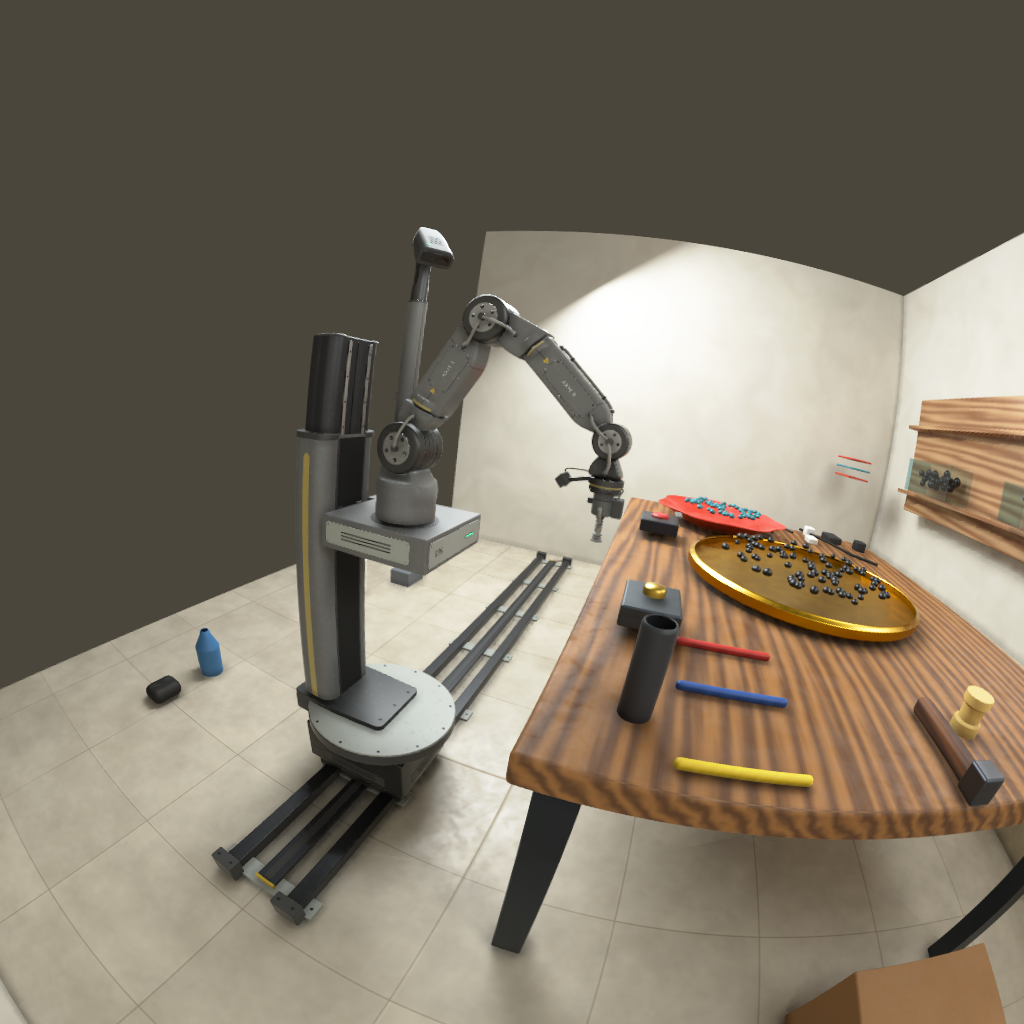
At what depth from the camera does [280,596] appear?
2181mm

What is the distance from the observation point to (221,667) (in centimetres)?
145.7

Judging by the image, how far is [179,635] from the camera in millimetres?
1602

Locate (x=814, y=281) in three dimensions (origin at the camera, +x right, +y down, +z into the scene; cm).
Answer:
(221.3, -168.7, 244.4)

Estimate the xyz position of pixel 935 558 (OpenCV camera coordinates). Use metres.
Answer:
(2.466, 0.271, 1.765)

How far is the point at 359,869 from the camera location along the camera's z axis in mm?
829

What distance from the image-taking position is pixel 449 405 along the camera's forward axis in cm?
92.3

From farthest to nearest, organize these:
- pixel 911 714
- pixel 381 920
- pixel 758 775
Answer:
pixel 381 920 > pixel 911 714 > pixel 758 775

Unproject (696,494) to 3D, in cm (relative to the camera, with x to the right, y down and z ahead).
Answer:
(133.8, -12.7, 305.7)

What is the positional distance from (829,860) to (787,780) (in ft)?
3.476

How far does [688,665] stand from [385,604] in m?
1.898

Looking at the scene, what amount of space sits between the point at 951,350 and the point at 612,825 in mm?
3118

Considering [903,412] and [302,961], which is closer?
[302,961]

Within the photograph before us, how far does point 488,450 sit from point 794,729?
3.150 m

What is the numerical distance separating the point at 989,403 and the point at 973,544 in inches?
28.52

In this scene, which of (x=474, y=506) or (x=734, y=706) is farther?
(x=474, y=506)

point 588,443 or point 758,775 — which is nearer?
point 758,775

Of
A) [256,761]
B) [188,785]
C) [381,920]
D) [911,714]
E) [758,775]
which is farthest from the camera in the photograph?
[256,761]

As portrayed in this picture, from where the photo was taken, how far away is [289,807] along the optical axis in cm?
93.0

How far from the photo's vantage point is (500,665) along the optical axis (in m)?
1.907

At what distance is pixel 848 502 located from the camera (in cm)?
266.9

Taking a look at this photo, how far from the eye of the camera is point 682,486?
3.081m

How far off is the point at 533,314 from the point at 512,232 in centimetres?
74.9
